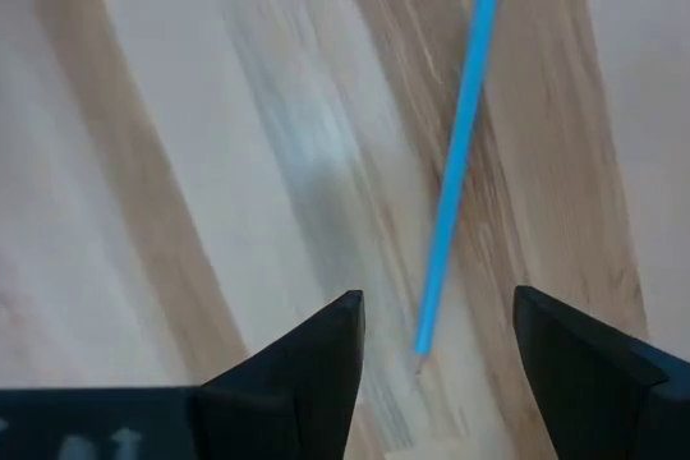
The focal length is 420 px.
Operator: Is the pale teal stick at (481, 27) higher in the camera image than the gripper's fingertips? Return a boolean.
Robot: true
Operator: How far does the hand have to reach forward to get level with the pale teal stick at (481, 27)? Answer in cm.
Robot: 6.8
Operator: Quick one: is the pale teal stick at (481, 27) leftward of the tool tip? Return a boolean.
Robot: false
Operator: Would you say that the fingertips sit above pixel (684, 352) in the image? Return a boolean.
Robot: true
